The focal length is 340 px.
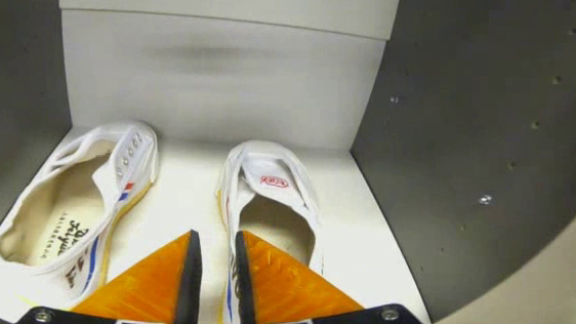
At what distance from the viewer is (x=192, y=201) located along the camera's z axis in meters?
0.29

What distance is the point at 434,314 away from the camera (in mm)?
208

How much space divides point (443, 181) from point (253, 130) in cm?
21.7

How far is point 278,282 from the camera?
0.12 metres

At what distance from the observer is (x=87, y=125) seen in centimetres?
34.0

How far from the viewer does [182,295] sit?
102 mm

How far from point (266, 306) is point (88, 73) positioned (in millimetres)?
321

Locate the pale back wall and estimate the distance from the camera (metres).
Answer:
(231, 74), 0.322 metres

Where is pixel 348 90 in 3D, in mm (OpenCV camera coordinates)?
(68, -85, 354)

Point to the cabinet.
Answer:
(482, 53)

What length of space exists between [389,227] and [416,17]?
219mm

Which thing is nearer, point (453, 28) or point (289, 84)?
point (453, 28)

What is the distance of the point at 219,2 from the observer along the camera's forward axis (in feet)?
0.88

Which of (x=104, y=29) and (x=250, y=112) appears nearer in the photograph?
(x=104, y=29)

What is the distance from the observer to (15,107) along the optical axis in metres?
0.21

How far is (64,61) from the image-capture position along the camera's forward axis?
27.7 cm

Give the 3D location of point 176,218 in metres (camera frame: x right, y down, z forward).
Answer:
(-0.091, 0.058, 0.272)

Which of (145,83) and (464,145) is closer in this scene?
(464,145)

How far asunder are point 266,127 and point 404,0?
214 millimetres
